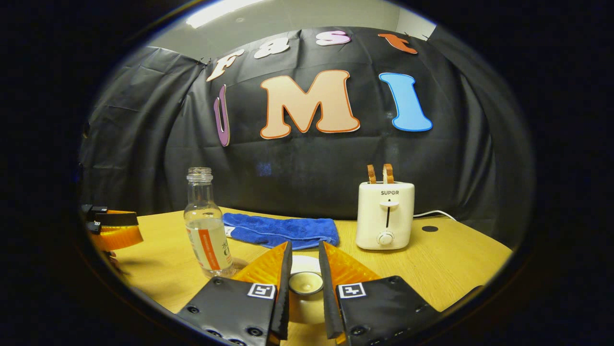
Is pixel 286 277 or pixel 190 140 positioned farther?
pixel 190 140

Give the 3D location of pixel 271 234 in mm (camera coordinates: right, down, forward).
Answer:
(-89, 165, 356)

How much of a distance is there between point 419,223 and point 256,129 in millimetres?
736

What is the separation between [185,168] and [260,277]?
2.745 feet

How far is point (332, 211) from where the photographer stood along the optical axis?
551 millimetres

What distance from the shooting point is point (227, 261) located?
181mm

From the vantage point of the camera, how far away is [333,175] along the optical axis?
0.523 m

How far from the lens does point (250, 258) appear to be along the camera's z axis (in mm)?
264

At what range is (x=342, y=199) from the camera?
1.738 feet

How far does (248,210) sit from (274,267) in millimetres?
624

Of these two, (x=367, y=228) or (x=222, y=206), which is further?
(x=222, y=206)

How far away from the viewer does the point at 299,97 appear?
1.655ft

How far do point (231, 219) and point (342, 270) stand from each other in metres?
0.445

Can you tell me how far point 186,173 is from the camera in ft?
2.076

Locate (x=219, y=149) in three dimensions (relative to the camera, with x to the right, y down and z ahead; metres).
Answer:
(-0.418, -0.151, 0.637)

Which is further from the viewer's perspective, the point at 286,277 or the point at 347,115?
the point at 347,115

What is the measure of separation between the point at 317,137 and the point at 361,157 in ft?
0.562

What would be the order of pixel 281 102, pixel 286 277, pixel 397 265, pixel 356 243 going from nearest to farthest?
pixel 286 277
pixel 397 265
pixel 356 243
pixel 281 102

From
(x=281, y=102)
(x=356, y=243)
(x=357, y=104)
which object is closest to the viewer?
(x=356, y=243)

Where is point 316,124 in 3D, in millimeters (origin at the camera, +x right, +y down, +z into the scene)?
(35, -210, 506)

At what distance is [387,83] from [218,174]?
86.5 centimetres

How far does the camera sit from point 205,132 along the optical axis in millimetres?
663

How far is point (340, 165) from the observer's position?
0.510 m
